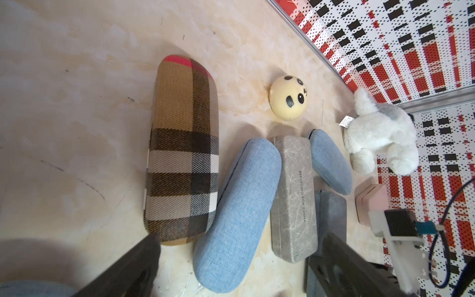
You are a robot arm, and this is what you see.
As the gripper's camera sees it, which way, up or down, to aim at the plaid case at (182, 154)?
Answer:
up
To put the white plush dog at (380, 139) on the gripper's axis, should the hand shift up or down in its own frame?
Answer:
down
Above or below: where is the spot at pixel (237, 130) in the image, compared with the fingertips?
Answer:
above
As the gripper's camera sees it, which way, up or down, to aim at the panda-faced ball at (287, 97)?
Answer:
up
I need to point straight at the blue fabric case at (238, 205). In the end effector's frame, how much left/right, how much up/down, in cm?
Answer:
0.1 centimetres to the left; 3.8 centimetres down
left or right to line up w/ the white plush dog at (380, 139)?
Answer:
right
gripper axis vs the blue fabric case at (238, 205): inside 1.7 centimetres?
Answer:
no
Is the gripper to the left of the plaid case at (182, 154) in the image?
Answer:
no
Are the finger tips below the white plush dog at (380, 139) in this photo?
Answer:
yes
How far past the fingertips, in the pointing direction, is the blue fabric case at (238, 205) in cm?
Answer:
approx. 6.3 centimetres
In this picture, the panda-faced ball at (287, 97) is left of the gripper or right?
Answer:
right
